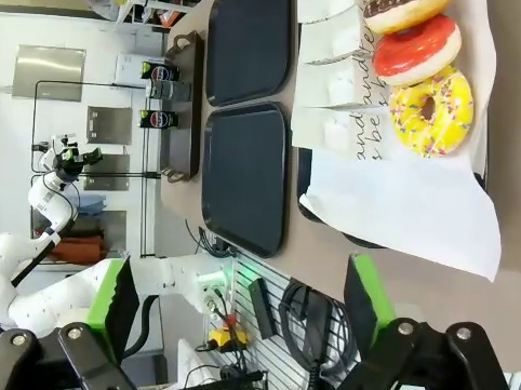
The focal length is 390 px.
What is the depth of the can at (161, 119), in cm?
110.8
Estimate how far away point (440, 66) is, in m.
0.302
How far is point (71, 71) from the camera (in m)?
3.884
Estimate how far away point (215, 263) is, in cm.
114.9
